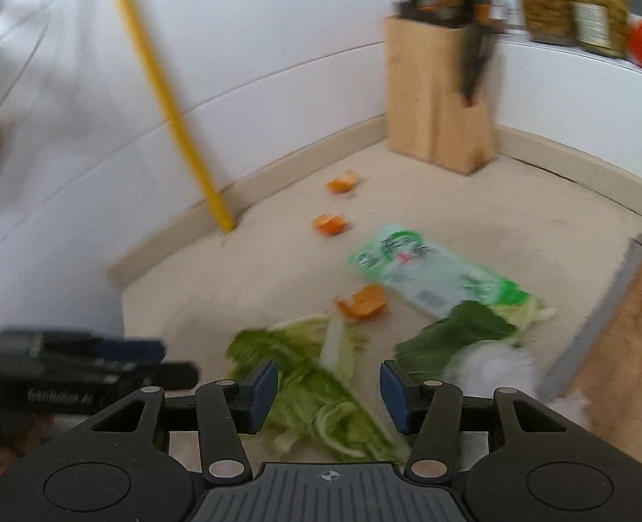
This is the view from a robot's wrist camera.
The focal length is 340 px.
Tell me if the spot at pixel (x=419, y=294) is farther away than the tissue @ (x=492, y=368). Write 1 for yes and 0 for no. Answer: 1
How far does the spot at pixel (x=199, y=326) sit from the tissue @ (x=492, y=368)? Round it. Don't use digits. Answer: Twenty-eight centimetres.
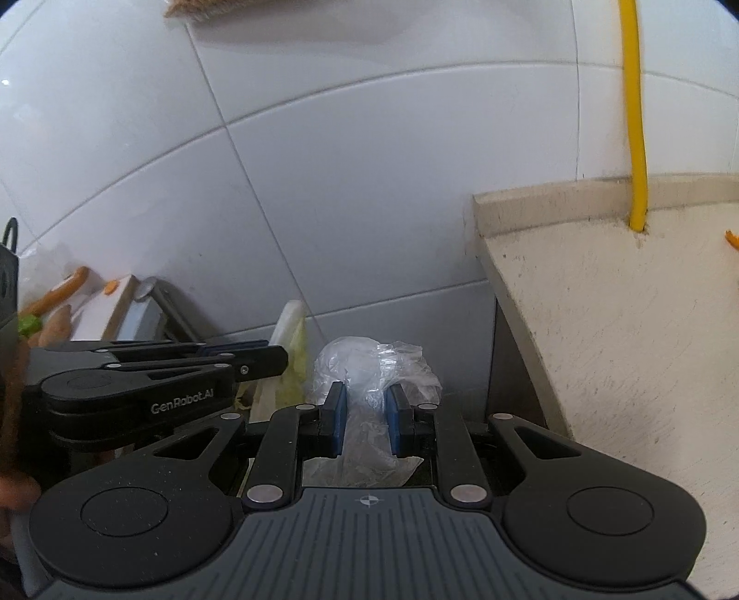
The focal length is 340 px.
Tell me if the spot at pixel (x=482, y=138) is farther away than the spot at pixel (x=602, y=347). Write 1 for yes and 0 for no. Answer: 1
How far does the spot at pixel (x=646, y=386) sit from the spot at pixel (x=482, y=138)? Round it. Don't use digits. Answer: Twenty-four centimetres.
